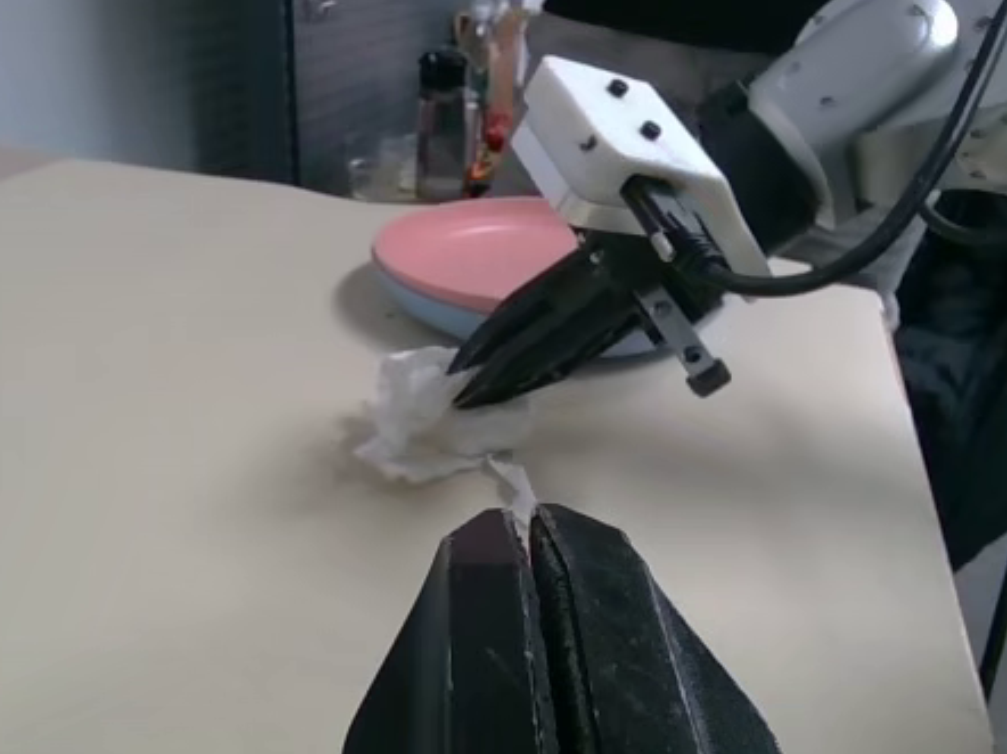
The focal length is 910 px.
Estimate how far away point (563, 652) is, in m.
0.07
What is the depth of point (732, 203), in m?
0.27
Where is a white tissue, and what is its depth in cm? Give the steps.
Location: (422, 440)
Opposite edges: (374, 400), (518, 444)
Size in pixels = sqrt((518 - 374)^2 + (444 - 400)^2) = 151 px
Real size ≈ 5.7 cm
Depth = focal length * real size / size in pixels = 910 * 5.7 / 151 = 34.4 cm
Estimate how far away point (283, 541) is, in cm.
29.2
